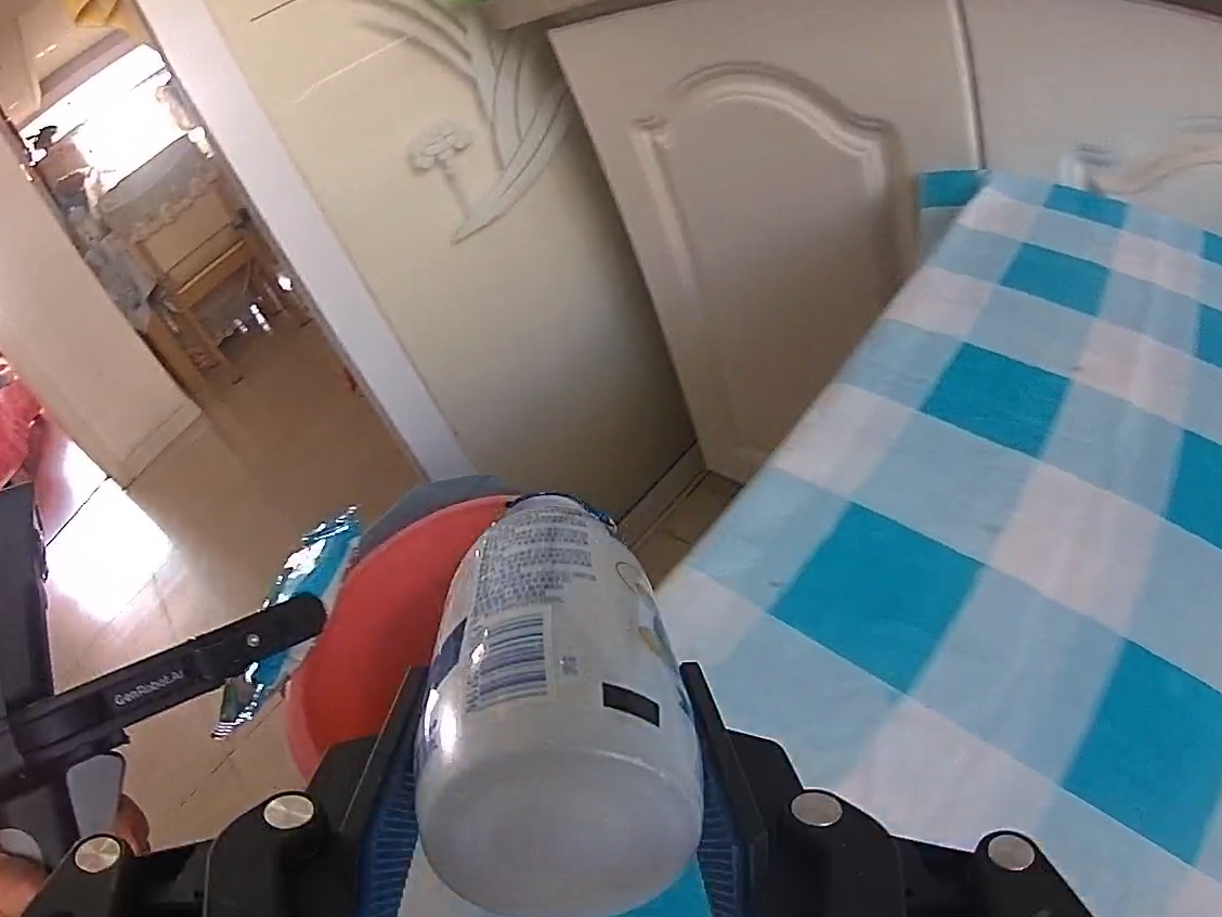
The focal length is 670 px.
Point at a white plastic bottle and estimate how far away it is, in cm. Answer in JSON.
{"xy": [560, 764], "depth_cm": 7.8}
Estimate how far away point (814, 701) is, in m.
0.191
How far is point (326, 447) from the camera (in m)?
1.701
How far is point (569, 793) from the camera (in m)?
0.079
